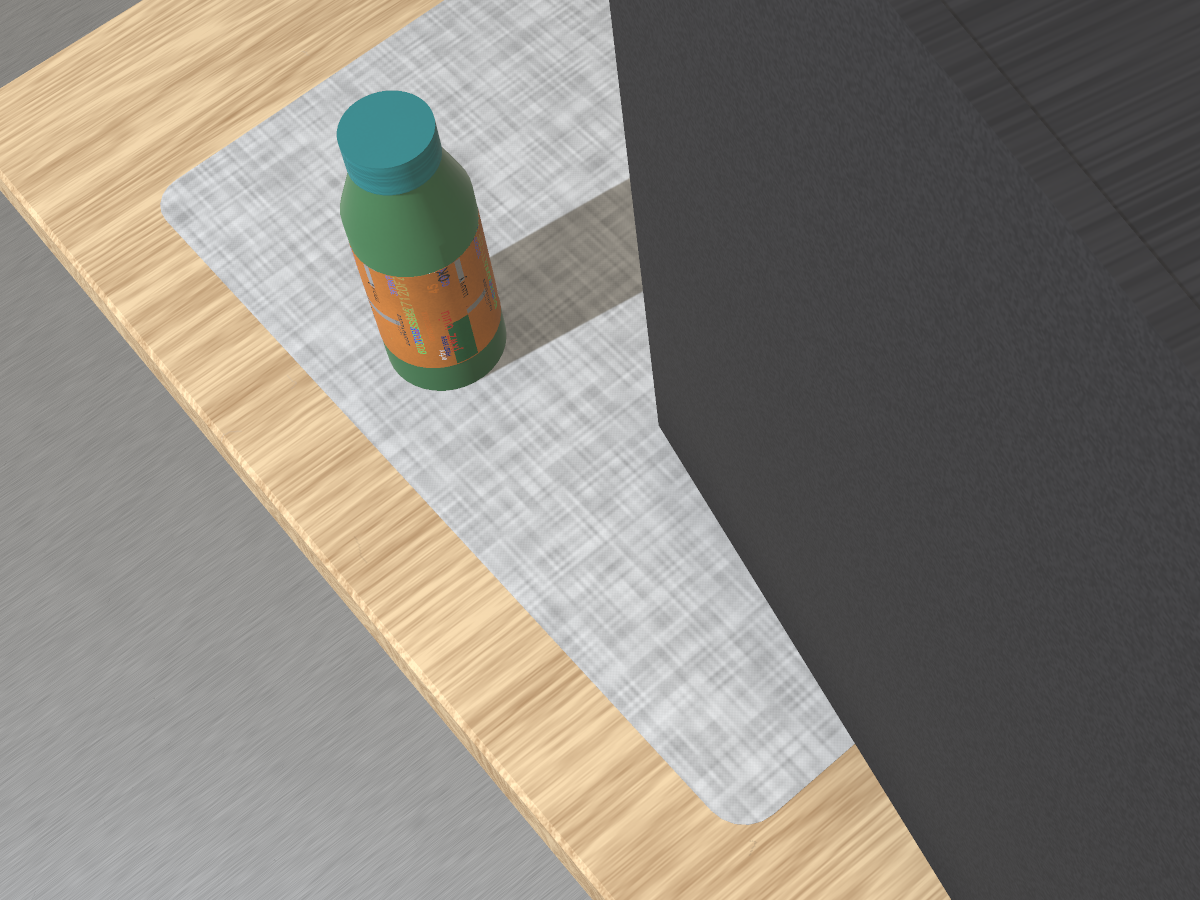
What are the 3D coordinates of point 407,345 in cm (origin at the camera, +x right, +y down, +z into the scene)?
(-6.5, -3.5, 62.3)

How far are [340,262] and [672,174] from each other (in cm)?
23.5

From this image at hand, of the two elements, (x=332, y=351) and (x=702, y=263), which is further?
(x=332, y=351)

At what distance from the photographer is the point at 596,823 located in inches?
22.19

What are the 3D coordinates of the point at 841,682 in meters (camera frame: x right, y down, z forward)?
(0.072, 0.069, 0.549)

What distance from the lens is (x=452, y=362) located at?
631 millimetres

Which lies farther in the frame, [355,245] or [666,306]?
[355,245]

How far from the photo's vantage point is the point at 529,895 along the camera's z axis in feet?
4.88

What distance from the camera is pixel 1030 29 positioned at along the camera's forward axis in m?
0.30

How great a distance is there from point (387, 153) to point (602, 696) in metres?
0.18

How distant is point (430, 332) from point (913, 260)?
294mm

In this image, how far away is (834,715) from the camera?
57.4 centimetres

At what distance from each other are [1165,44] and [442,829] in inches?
51.34

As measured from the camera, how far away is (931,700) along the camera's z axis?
46.6 cm

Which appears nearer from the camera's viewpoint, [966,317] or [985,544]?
[966,317]

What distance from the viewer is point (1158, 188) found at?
0.28m

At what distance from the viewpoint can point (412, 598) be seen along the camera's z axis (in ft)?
1.99
